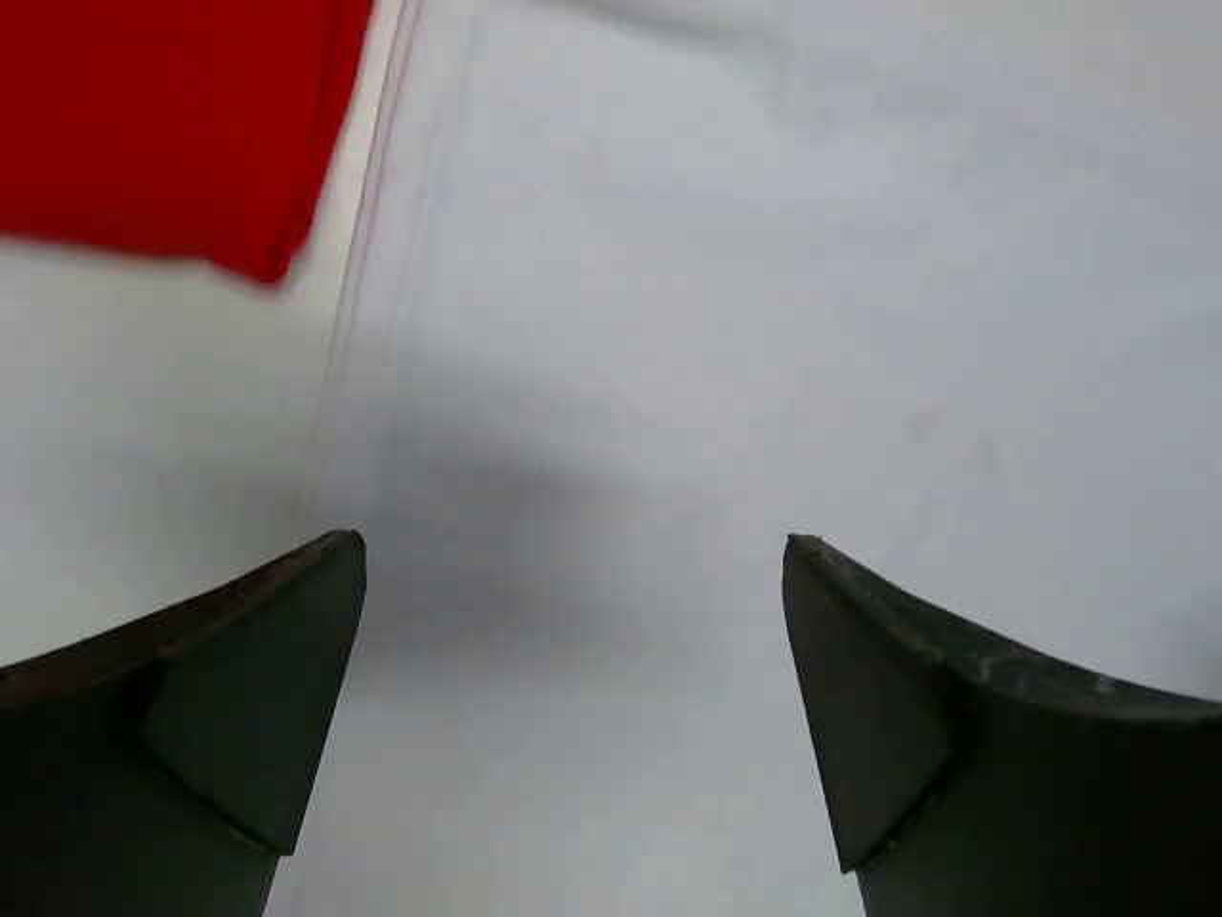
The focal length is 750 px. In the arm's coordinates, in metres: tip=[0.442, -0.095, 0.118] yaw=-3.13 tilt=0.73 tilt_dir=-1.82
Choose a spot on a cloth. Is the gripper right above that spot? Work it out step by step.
Cloth: pixel (172, 128)
Where the gripper would land: (514, 459)
Offset right in the image ≈ -0.088 m
Offset up in the image ≈ 0.094 m
Image right, in the arm's axes = (cos(yaw), sin(yaw)) = (cos(-3.13), sin(-3.13)) = (-1.000, -0.012)
Image up, in the arm's axes = (-sin(yaw), cos(yaw)) = (0.012, -1.000)
Move = offset right × image right + offset up × image up = -0.088 × (-1.000, -0.012) + 0.094 × (0.012, -1.000) = (0.089, -0.093) m
Target = tip + move = (0.442, -0.095) + (0.089, -0.093) = (0.531, -0.188) m
Distance to move = √(0.089² + (-0.093)²) = 0.129 m
Lined up (within 0.02 m)? 0.129 ≥ 0.02, so no
